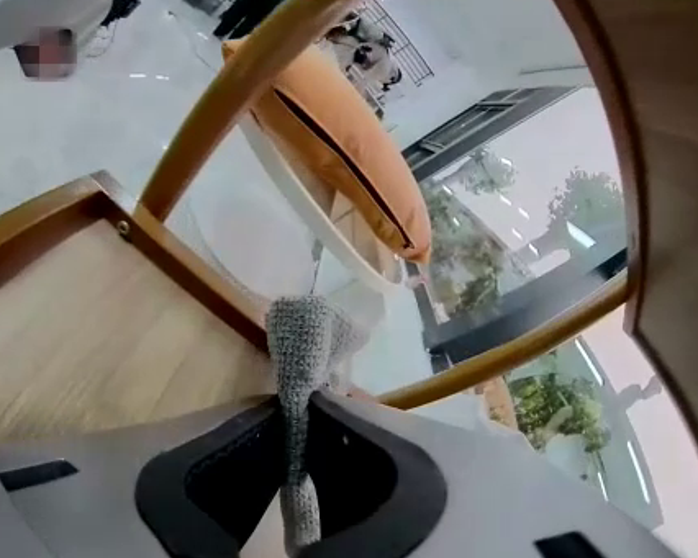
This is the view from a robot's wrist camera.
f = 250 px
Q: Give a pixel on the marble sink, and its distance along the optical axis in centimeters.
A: I can't see the marble sink here.
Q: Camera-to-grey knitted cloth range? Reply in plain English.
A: 9.8 centimeters or so.
